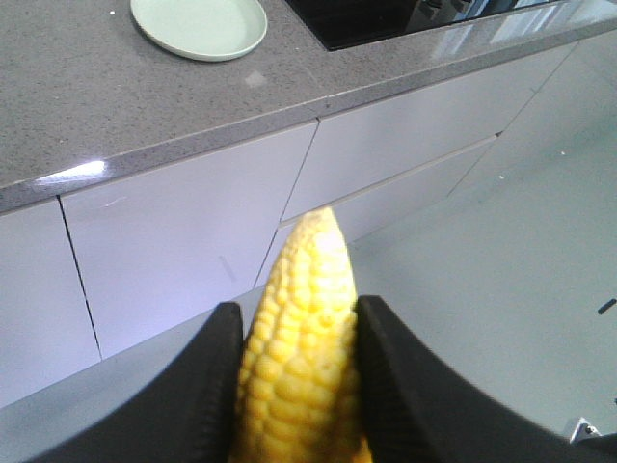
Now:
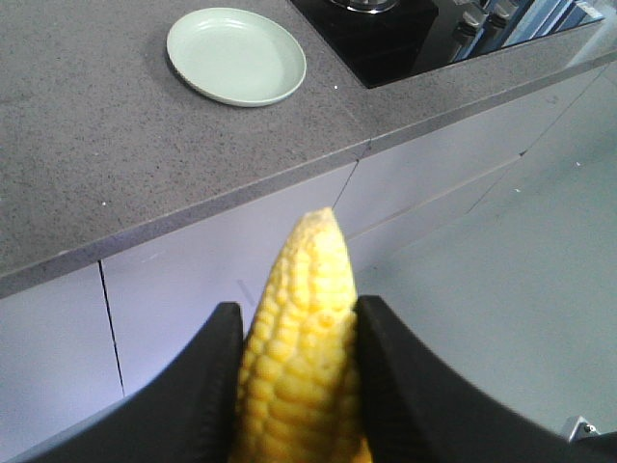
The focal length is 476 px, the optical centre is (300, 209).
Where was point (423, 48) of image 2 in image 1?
[387, 17]
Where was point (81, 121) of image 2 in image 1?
[44, 68]
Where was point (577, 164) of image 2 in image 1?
[562, 153]
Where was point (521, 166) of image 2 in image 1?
[499, 148]
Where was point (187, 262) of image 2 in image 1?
[151, 213]
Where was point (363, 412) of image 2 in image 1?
on the gripper
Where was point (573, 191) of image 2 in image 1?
[557, 179]
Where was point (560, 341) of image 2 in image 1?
[539, 323]
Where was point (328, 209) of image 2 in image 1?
moved
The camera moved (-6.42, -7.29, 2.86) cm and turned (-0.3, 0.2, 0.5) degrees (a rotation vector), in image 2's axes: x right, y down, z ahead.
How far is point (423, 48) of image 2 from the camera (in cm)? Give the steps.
Same point in image 1: (387, 17)
Lens distortion: small
Without the rotation = (387, 17) rotated by (0.3, -0.2, -0.5) degrees = (384, 13)
Parallax in x = 384 - 423 = -39 px
Pixels from centre = 384 - 300 = 84 px
Depth = (focal length * move right - pixels from centre * move ahead) / parallax = (476 * (-6.42) - 84 * 2.86) / (-39) = (-3055.92 - 240.24) / (-39) = -3296.16 / (-39) = 84.5 cm
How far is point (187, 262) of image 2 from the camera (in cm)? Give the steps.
Same point in image 1: (151, 213)
Lens distortion: small
Without the rotation = (151, 213) rotated by (0.3, -0.2, -0.5) degrees = (149, 212)
Parallax in y = 212 - 262 = -50 px
Pixels from centre = 212 - 209 = 3 px
Depth = (focal length * move down - pixels from centre * move ahead) / parallax = (476 * (-7.29) - 3 * 2.86) / (-50) = (-3470.04 - 8.58) / (-50) = -3478.62 / (-50) = 69.6 cm
